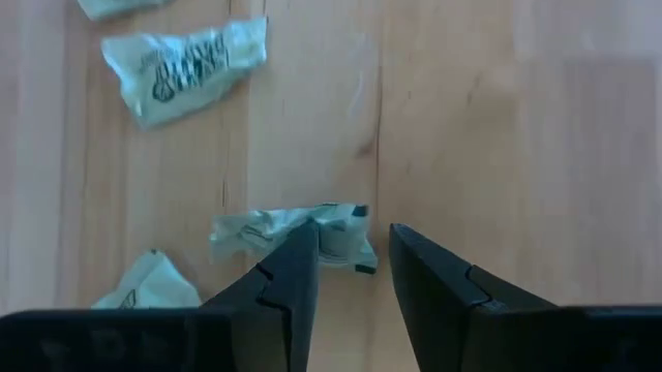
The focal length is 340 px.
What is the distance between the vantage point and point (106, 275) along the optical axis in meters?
0.118

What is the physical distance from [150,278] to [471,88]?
0.409 feet

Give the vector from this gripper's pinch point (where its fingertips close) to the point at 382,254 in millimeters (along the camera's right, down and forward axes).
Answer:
(7, 5, 2)

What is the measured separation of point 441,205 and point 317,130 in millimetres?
48

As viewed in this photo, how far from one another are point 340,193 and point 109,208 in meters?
0.082

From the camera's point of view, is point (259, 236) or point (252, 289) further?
point (259, 236)

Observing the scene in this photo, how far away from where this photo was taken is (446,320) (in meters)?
0.071

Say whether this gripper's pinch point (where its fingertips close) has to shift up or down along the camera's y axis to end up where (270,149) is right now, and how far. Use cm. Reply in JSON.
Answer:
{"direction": "up", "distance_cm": 3.1}

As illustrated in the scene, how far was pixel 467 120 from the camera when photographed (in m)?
0.111

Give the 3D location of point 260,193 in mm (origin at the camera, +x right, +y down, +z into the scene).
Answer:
(-24, 3, 115)

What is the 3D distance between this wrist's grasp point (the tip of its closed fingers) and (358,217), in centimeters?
0.9

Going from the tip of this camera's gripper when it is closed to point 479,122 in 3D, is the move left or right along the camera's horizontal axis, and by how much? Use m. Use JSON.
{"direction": "right", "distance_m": 0.039}

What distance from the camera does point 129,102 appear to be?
115 mm

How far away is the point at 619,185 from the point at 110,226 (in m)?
0.171

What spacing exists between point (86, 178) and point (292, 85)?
0.081 m

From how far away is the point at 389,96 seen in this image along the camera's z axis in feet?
0.372

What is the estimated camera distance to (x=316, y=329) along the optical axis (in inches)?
4.39

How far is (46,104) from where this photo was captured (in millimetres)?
123

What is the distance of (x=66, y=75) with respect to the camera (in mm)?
123

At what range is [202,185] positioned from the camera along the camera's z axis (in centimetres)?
11.7

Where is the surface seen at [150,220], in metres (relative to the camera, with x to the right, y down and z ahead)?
(-0.063, 0.013, 0.118)

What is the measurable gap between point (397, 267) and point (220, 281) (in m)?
0.060

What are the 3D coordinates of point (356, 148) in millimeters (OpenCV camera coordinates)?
(9, -12, 113)

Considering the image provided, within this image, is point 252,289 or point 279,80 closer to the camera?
point 252,289
